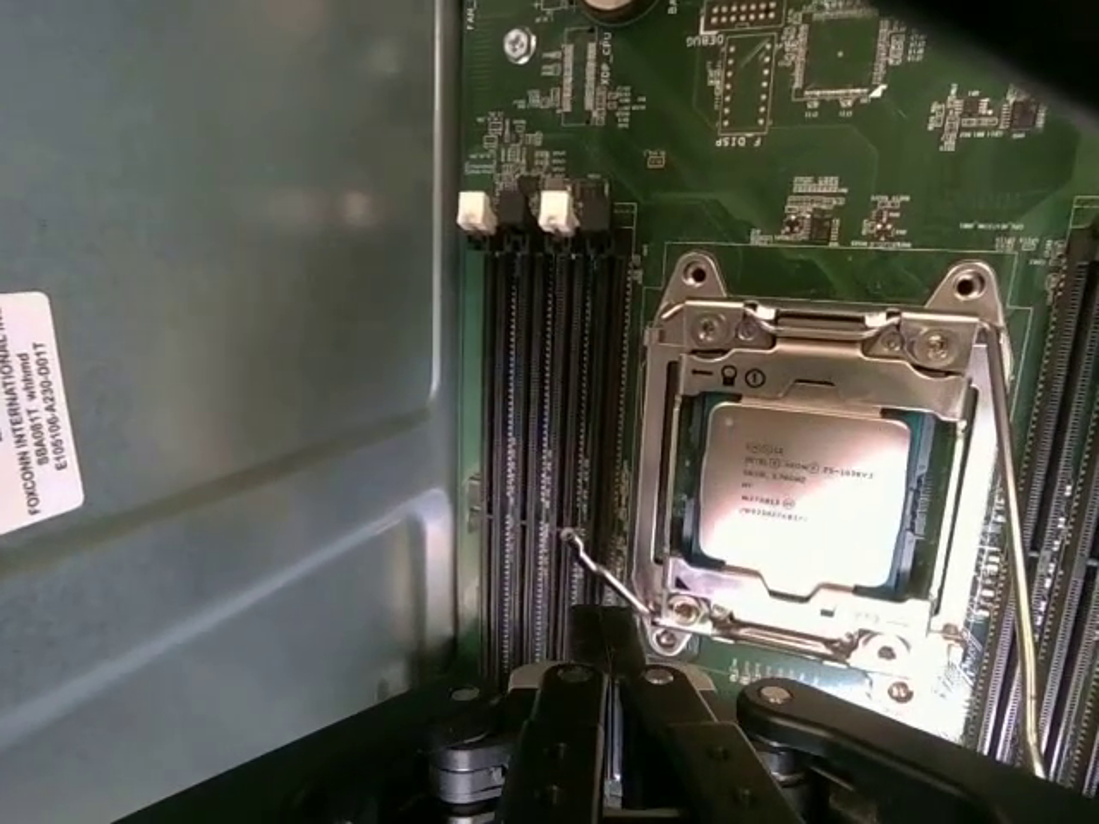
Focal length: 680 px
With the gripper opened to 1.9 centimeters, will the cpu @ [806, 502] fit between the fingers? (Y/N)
N.
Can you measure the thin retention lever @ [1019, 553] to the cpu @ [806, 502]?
4.4 centimeters.
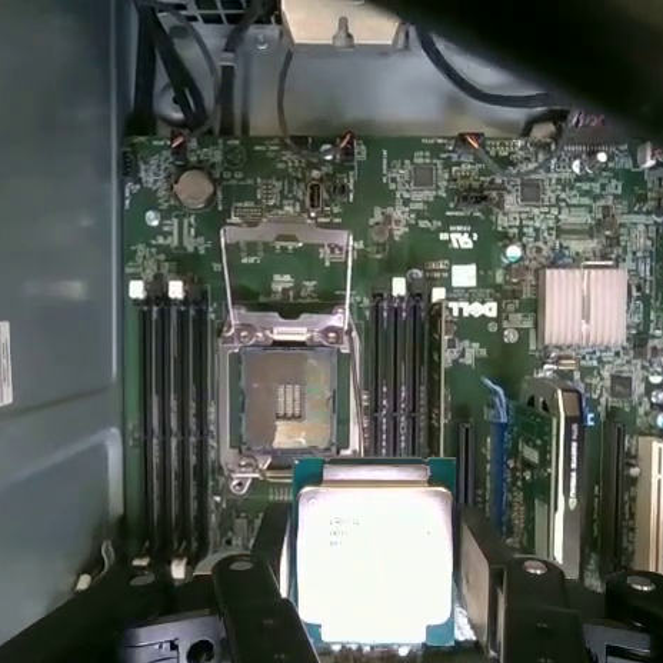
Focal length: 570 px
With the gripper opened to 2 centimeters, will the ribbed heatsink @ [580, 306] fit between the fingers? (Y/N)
N.
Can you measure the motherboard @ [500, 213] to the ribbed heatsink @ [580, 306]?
6.5 centimeters.
